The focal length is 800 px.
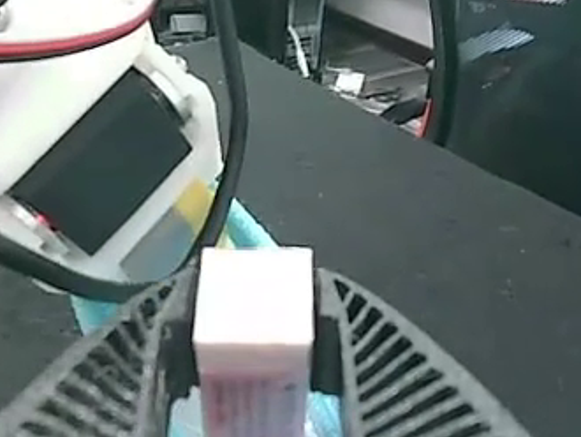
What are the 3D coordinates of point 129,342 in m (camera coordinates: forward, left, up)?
(0.110, 0.022, -0.017)

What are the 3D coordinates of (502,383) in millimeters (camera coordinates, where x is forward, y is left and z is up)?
(375, -99, -76)

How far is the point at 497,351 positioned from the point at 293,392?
285 mm

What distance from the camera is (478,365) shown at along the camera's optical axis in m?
0.383

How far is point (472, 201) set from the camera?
49.8cm

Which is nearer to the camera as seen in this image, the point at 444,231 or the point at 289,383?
the point at 289,383

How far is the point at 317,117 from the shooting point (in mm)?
577

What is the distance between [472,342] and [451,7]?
45.3cm

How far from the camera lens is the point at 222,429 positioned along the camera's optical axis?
0.136 metres

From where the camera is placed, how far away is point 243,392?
0.127m

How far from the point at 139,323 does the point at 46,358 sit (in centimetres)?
27.6

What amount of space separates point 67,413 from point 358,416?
34mm

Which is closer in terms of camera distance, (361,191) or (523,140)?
(361,191)

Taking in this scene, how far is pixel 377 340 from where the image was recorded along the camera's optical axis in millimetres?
112

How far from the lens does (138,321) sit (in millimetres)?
115

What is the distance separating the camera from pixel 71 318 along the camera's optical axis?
0.394 m

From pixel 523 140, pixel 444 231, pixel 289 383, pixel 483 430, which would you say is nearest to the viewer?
pixel 483 430

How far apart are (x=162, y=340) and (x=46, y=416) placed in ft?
0.074

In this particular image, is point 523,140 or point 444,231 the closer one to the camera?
point 444,231

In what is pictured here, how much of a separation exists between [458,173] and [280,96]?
157mm

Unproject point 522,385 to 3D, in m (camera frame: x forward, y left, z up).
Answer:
(0.375, -0.107, -0.077)

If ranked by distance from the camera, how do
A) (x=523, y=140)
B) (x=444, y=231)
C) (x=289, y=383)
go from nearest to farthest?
(x=289, y=383) → (x=444, y=231) → (x=523, y=140)

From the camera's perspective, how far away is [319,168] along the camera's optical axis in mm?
520
